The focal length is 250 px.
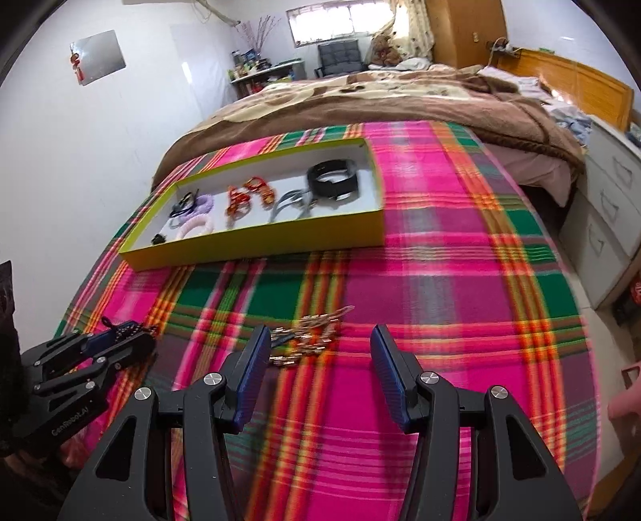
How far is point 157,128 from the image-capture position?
129.8cm

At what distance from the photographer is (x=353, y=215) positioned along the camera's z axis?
15.9 cm

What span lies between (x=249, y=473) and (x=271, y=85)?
2.022m

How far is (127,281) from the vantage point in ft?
0.747

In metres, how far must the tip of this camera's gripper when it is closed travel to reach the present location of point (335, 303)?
0.032

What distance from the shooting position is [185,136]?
0.806 meters

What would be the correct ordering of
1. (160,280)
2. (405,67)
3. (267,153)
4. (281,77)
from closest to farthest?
(160,280) < (267,153) < (405,67) < (281,77)

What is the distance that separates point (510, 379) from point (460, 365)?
0.112ft

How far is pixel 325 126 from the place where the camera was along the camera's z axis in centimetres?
65.1

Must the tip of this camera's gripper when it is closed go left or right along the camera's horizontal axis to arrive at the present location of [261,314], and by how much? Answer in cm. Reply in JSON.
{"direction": "left", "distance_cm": 4.0}

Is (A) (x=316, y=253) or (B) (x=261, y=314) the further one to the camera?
(A) (x=316, y=253)

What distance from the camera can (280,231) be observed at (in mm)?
173

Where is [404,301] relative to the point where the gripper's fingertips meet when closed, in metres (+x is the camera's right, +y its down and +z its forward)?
(0.052, -0.016, 0.017)

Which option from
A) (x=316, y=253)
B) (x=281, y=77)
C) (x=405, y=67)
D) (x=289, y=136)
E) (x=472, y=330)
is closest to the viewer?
(x=472, y=330)

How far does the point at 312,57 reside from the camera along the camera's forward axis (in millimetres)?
2014

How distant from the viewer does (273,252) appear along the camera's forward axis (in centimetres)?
19.1

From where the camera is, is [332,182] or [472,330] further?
[332,182]

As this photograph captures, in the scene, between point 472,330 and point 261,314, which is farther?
point 261,314

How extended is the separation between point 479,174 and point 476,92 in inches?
41.25

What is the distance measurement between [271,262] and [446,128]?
1.171 ft

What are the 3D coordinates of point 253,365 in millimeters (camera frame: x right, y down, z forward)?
(-26, 38, 89)

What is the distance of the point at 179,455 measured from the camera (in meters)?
0.100

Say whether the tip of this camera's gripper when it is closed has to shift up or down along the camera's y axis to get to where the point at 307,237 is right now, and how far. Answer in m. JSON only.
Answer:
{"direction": "up", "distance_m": 0.060}

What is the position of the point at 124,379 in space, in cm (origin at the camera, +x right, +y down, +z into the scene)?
(-16.2, 9.2, 14.3)

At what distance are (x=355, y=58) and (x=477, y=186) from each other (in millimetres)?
2704

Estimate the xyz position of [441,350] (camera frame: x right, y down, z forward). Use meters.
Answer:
(0.068, 0.045, 0.120)

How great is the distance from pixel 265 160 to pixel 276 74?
8.772ft
